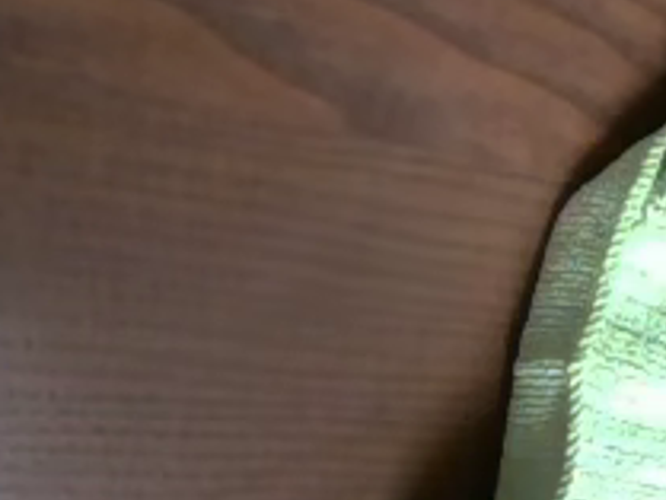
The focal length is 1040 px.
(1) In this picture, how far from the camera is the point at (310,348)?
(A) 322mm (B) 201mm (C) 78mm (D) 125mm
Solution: B
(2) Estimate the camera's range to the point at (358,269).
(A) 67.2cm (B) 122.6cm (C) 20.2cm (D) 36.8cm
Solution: C
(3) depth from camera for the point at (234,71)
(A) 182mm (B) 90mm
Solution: A
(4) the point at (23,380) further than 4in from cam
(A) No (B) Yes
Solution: B
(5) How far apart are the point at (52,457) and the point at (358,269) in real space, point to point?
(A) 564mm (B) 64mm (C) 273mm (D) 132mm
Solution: B
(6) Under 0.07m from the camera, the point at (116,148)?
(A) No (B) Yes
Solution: A
